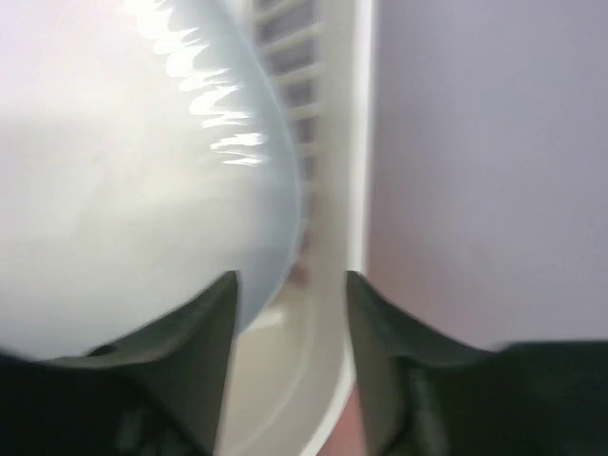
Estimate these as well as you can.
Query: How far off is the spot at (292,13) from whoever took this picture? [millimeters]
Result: Approximately 191 millimeters
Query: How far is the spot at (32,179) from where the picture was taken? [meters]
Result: Approximately 0.150 meters
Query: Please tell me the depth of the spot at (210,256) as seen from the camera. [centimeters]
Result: Approximately 17.7 centimeters
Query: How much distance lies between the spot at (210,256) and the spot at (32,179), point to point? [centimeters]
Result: Approximately 7.9 centimeters
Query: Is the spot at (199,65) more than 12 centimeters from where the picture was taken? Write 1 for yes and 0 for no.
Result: 1
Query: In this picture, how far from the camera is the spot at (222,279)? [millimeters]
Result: Approximately 134 millimeters
